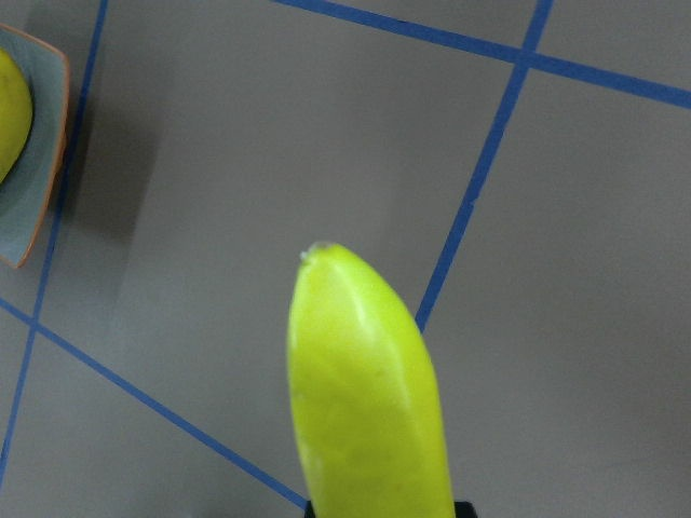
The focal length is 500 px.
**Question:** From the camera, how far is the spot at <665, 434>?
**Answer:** roughly 13 inches

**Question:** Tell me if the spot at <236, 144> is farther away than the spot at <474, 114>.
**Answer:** yes

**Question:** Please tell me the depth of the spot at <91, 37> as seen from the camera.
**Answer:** roughly 19 inches

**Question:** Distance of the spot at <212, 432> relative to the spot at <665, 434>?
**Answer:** roughly 14 inches

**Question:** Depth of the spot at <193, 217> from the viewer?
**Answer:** roughly 18 inches

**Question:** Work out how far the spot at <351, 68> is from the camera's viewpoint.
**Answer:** roughly 15 inches

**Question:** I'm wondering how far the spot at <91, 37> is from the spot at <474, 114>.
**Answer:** roughly 15 inches

